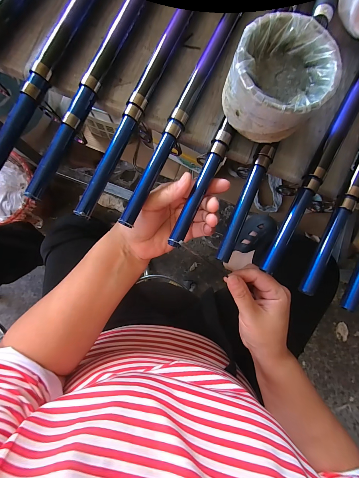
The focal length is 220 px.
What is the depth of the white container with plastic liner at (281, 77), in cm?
19.6
